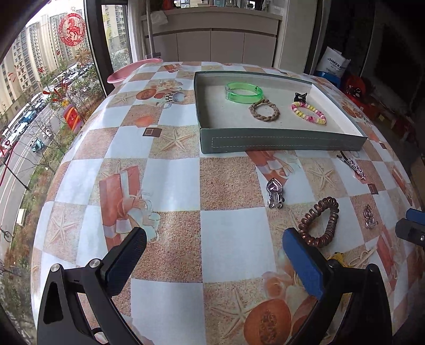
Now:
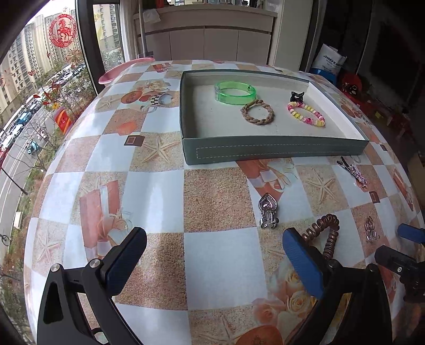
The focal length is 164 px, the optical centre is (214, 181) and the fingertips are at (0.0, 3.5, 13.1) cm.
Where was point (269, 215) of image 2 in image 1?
[275, 196]
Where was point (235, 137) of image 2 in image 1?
[246, 128]
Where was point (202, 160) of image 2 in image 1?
[216, 149]
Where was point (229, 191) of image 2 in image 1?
[240, 176]
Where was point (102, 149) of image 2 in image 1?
[120, 138]
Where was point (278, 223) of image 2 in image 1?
[284, 203]
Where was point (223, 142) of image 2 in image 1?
[235, 133]
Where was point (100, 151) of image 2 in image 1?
[119, 141]
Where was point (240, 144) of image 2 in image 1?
[250, 135]
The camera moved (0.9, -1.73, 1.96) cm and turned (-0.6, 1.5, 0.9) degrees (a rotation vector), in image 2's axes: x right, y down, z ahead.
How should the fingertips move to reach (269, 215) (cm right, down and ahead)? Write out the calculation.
Match in image 1: (275, 196)
Lens distortion: too large to triangulate
Depth: about 13.7 cm
Right of the camera: about 4.8 cm
Down from the camera: about 3.0 cm
From the fingertips = (right, down, depth) - fingertips = (4.8, 3.0, 13.7) - (0.0, 3.5, 13.1) = (4.8, -0.5, 0.6) cm
Between the fingers? maybe
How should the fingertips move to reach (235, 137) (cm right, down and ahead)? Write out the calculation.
Match in image 1: (246, 128)
Lens distortion: too large to triangulate
Depth: about 14.6 cm
Right of the camera: about 2.0 cm
Down from the camera: about -4.1 cm
From the fingertips = (right, down, depth) - fingertips = (2.0, -4.1, 14.6) - (0.0, 3.5, 13.1) = (2.0, -7.6, 1.5) cm
Between the fingers? no
